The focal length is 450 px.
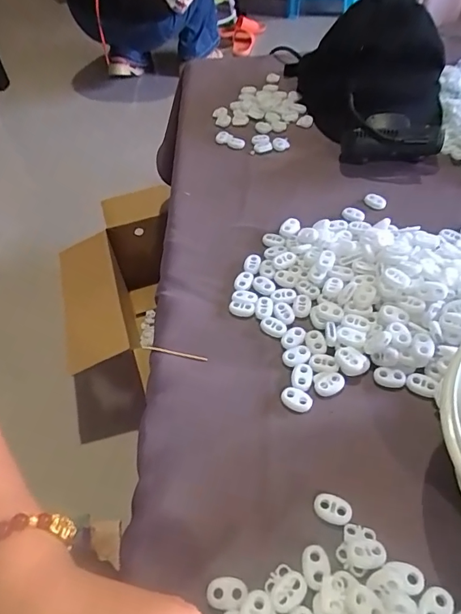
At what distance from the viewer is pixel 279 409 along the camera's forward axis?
1.065 feet

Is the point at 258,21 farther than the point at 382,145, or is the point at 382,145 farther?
the point at 258,21

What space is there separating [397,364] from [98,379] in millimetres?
760

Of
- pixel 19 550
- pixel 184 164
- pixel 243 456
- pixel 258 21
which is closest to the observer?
pixel 19 550

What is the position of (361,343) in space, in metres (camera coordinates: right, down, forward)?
(0.099, 0.027, 0.343)

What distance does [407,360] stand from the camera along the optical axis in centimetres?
33.1

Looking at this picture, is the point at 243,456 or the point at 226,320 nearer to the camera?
the point at 243,456

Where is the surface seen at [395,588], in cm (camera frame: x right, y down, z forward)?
(8.6, 14.7, 23.9)

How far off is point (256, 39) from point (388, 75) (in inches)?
74.21

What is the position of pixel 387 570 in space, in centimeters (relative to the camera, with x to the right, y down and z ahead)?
(8.5, 14.3, 24.7)

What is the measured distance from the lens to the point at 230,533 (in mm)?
274

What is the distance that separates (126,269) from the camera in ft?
3.454

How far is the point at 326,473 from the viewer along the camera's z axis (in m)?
0.291

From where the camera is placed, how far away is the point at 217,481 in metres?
0.293

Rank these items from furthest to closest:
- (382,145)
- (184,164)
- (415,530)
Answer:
(184,164)
(382,145)
(415,530)

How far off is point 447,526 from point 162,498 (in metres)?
0.174

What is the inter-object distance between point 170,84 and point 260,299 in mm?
1628

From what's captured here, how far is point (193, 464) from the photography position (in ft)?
0.981

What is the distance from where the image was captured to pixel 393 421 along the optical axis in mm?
313

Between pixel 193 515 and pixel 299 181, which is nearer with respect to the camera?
pixel 193 515

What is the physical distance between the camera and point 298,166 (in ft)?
1.750

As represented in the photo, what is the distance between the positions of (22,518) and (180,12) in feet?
5.590

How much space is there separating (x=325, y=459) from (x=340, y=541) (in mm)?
48
